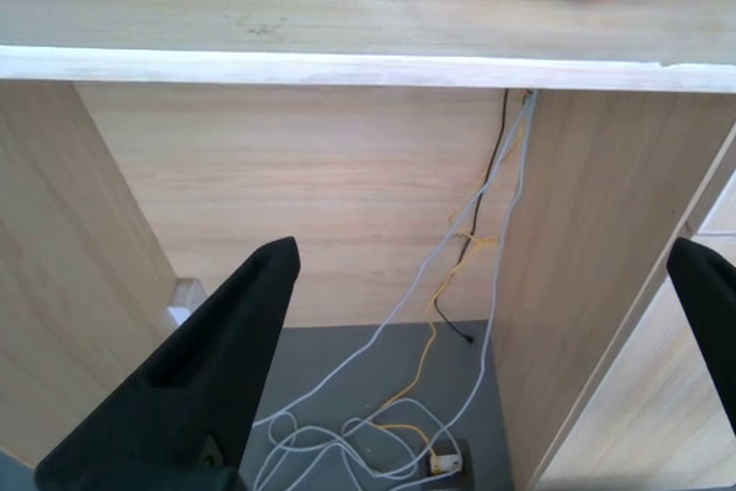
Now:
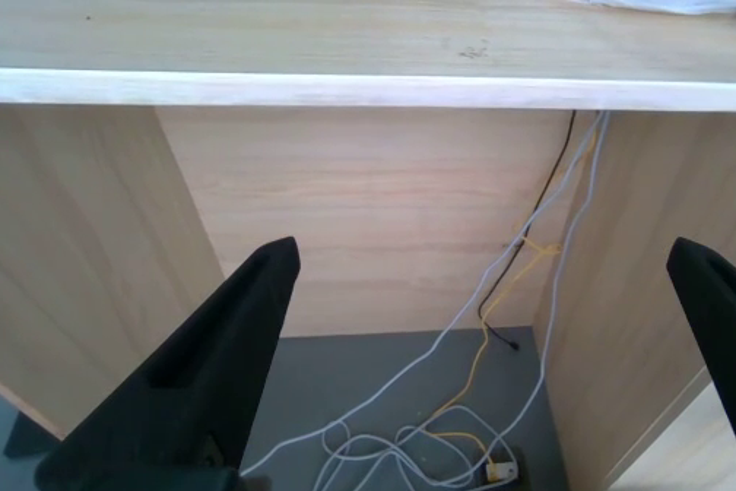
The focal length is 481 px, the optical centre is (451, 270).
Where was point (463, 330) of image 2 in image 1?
[415, 324]
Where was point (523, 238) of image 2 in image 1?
[464, 231]
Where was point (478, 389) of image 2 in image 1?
[428, 382]
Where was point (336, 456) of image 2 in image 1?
[281, 447]
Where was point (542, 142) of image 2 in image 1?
[475, 133]
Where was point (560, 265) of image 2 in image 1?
[505, 258]
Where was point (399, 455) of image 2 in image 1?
[344, 446]
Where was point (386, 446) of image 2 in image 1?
[331, 437]
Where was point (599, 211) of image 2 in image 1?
[531, 202]
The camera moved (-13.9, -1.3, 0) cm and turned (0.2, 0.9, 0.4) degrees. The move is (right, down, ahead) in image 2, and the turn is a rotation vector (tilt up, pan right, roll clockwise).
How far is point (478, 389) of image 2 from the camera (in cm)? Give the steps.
Match in image 1: (428, 382)
Lens distortion: small
Corrected for the turn = (428, 382) rotated by (-0.2, -0.9, -0.4) degrees = (421, 384)
Shift in x = 421 - 478 = -57 px
Pixels from centre = 421 - 451 = -30 px
Depth = (focal length * move right - pixels from centre * move ahead) / shift = (481 * (-13.9) - (-30) * 0) / (-57) = (-6685.9 - 0) / (-57) = -6685.9 / (-57) = 117.3 cm
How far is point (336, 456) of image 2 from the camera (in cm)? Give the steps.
Match in image 1: (281, 447)
Lens distortion: small
Corrected for the turn = (281, 447) rotated by (-0.2, -0.9, -0.4) degrees = (273, 451)
Shift in x = 273 - 336 = -63 px
Pixels from centre = 273 - 451 = -178 px
Depth = (focal length * move right - pixels from centre * move ahead) / shift = (481 * (-13.9) - (-178) * 0) / (-63) = (-6685.9 - 0) / (-63) = -6685.9 / (-63) = 106.1 cm
